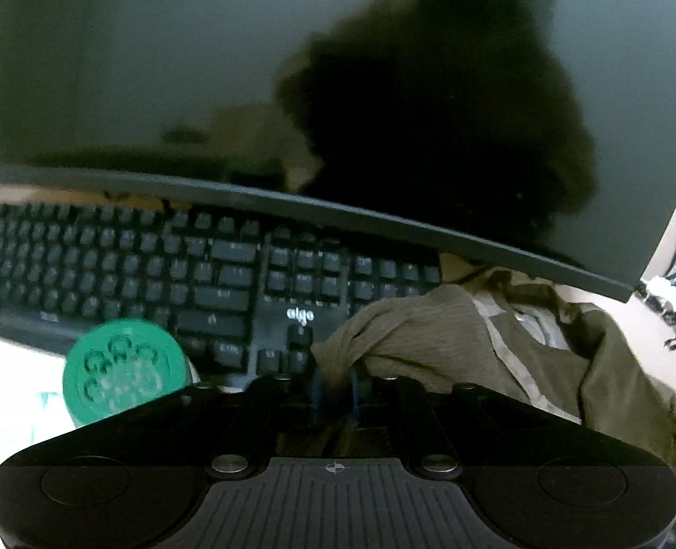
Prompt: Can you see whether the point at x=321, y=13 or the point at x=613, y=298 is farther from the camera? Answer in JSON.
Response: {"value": "point at x=613, y=298"}

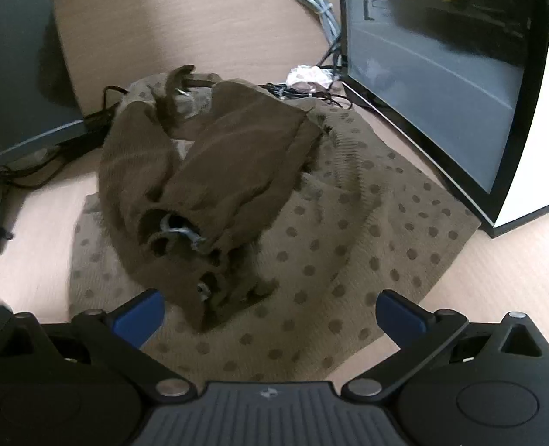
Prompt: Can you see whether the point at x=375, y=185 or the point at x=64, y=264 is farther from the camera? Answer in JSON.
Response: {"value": "point at x=64, y=264"}

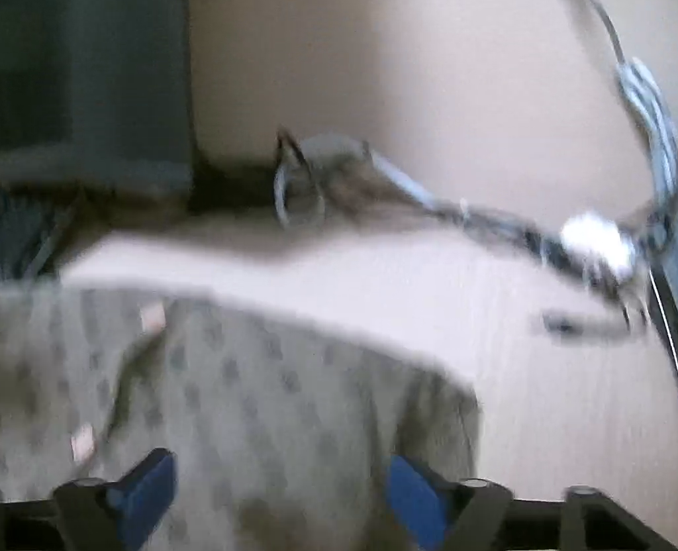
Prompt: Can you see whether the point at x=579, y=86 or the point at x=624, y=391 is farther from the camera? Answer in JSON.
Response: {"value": "point at x=579, y=86"}

